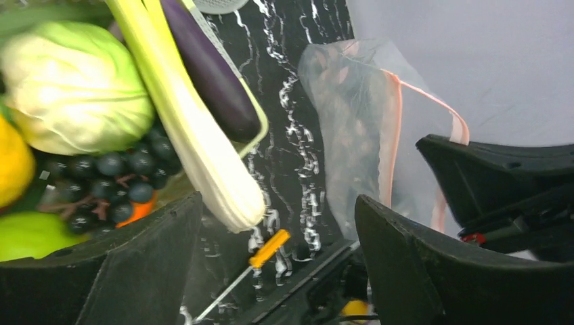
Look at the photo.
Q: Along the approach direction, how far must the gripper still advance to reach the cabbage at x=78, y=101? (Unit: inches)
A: 2.6
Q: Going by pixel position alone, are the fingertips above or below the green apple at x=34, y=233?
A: above
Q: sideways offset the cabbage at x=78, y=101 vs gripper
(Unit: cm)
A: 12.5 left
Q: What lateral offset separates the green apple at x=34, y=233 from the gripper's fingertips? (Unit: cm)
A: 16.8 left
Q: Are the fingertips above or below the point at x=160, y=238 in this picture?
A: above
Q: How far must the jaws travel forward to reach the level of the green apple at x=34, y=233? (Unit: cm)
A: 0.9
